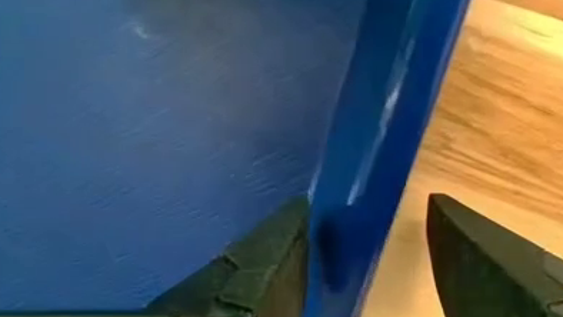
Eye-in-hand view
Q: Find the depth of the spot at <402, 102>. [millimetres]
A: The depth is 107 millimetres.
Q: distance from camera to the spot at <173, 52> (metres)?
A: It's 0.126 metres away.
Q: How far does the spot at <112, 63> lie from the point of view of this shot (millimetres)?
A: The spot at <112, 63> sits about 133 millimetres away.
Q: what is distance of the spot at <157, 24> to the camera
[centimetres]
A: That's 12.6 centimetres.
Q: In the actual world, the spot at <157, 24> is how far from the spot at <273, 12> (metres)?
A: Around 0.033 metres, point to point.
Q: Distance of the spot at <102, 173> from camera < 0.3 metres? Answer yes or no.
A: yes
